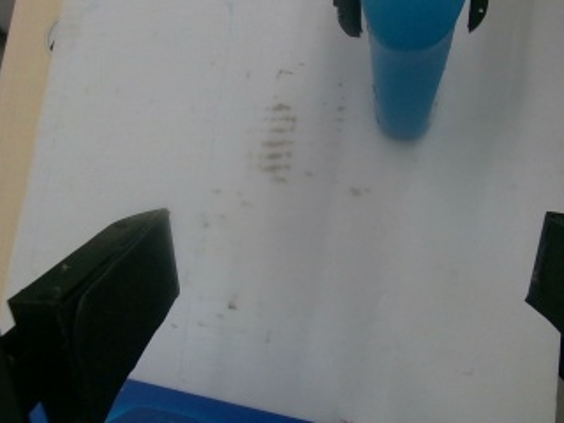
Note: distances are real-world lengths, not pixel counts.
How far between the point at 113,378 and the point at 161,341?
0.975 ft

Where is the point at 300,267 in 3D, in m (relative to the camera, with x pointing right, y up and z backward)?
(0.016, -0.047, -0.323)

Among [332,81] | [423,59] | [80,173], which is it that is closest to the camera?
[423,59]

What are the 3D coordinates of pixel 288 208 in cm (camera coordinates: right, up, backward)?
(0.6, 0.2, -33.3)

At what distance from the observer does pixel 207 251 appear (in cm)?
34.9

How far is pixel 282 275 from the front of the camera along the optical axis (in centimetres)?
32.6

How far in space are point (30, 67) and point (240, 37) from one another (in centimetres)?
25.7

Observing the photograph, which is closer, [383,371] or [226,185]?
[383,371]

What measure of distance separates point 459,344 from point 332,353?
0.099 meters

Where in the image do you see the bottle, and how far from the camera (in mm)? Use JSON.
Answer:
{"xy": [408, 60], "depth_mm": 193}

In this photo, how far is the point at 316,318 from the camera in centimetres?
31.4

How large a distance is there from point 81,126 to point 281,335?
0.292m

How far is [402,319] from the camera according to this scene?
0.294 m

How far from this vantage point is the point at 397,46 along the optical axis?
0.604 ft

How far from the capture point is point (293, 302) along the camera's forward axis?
0.321 metres

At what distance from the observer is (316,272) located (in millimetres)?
319

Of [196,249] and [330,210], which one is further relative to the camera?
[196,249]

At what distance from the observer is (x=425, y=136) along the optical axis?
307mm
